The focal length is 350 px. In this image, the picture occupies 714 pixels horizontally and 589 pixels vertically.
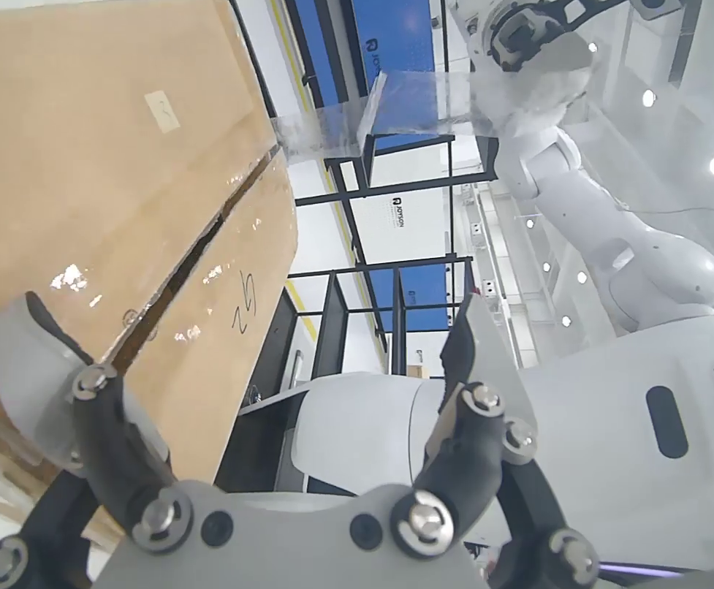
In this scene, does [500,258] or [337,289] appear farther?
[500,258]

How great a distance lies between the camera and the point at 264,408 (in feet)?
2.574

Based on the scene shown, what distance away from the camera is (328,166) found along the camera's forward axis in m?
3.093

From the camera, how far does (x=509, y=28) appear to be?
1.065 ft

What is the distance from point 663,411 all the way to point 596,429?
0.061 m

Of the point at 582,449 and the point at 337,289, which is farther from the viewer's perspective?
the point at 337,289

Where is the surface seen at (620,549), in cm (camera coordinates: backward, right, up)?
(-35.1, 24.6, -23.8)

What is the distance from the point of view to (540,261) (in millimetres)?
4482

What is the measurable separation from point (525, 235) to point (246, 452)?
177.50 inches

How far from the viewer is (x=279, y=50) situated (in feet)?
7.883

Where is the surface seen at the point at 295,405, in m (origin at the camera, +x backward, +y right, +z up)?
(-0.718, -0.126, -0.230)

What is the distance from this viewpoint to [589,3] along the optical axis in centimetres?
33.3

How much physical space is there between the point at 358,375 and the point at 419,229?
316.8 cm

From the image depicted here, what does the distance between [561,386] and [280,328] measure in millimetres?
1691

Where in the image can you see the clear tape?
[416, 104]

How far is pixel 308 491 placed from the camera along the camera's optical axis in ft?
1.869

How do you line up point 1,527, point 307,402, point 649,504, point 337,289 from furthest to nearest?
point 337,289 > point 307,402 > point 649,504 > point 1,527

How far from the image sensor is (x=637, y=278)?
0.509 meters
